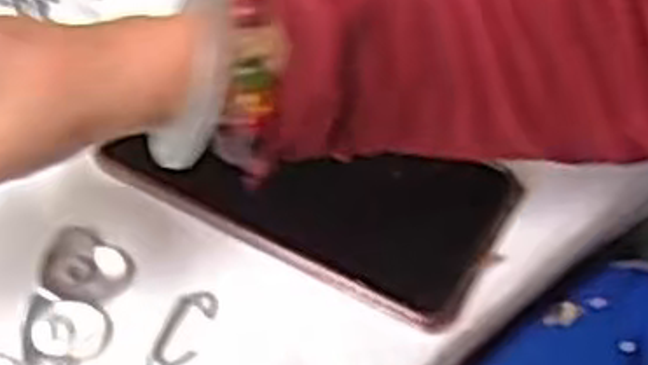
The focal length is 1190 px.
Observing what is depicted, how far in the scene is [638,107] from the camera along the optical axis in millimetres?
423

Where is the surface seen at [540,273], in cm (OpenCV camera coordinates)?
(8.8, 3.7, 49.2)

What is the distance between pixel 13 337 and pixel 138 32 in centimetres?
17.0

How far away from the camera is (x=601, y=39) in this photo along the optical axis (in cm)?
40.1

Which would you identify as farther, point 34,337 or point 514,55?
point 34,337

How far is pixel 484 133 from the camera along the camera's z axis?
422 mm

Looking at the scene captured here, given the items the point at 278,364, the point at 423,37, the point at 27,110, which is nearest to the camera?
the point at 27,110

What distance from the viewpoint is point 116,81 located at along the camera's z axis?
1.163 feet

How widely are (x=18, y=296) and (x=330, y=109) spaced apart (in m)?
0.174

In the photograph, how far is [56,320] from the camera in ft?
1.556

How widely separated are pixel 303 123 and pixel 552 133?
9.8 centimetres

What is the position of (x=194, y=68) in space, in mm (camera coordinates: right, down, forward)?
(-40, -35, 364)

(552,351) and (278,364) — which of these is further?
(552,351)

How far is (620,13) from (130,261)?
0.216 m

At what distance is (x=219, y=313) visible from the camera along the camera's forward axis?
47.6 centimetres

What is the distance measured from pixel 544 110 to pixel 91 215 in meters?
0.194

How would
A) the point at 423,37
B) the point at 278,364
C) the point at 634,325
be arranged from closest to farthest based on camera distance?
the point at 423,37 → the point at 278,364 → the point at 634,325

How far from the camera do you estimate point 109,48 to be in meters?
0.356

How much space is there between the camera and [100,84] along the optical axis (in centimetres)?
35.3

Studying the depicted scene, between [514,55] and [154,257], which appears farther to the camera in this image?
[154,257]

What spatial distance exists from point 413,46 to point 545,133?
0.070 m

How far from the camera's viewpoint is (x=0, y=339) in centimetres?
47.4

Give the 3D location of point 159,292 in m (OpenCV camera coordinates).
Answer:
(-0.066, 0.045, 0.480)
